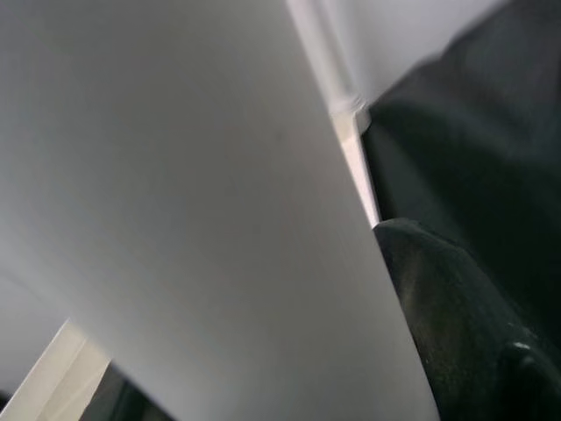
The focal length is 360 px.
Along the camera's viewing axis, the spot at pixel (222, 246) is 2.5 inches out.
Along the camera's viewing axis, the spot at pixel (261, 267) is 2.5 inches out.
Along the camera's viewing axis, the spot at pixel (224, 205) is 2.4 inches out.
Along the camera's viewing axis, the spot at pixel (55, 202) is 2.0 inches out.
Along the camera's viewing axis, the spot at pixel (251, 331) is 2.6 inches out.
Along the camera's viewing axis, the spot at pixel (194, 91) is 2.2 inches out.
